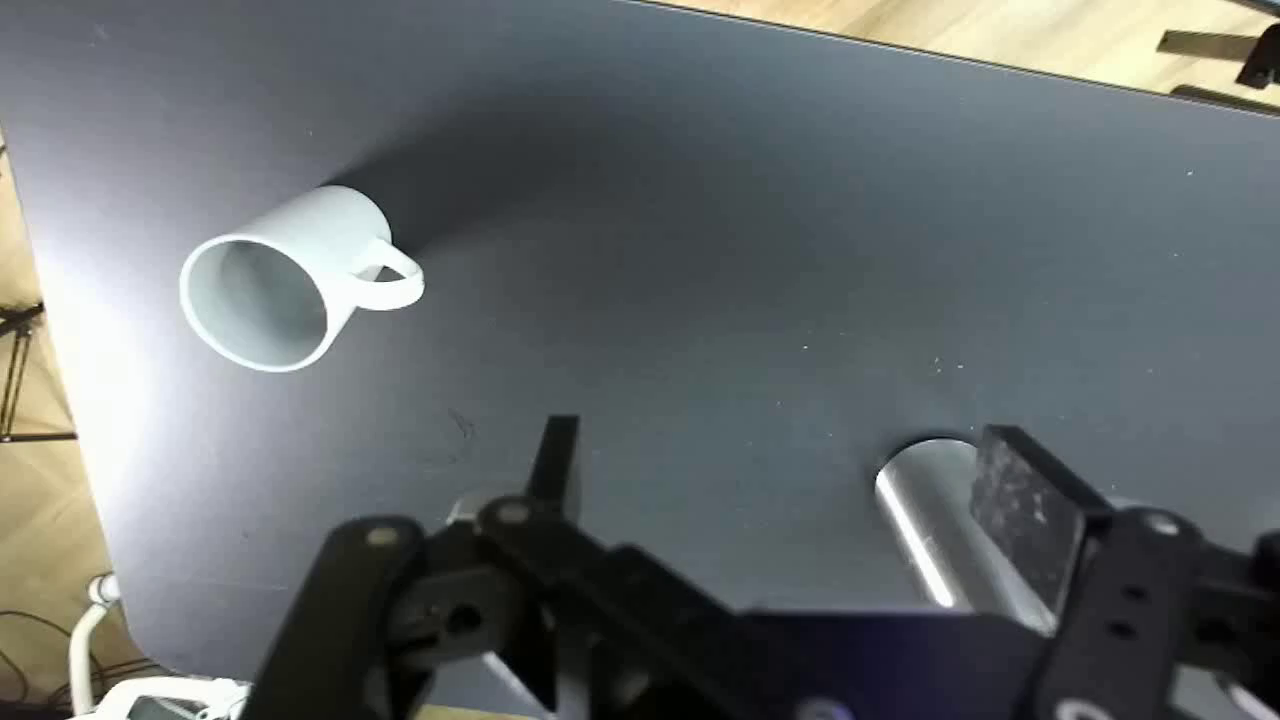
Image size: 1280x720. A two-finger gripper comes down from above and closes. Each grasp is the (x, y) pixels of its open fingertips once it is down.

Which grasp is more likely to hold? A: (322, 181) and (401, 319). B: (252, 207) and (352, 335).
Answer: B

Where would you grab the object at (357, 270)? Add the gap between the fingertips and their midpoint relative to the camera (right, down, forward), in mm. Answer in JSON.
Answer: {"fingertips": [[252, 209], [344, 340]], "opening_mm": 90, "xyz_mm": [-203, -51, 434]}

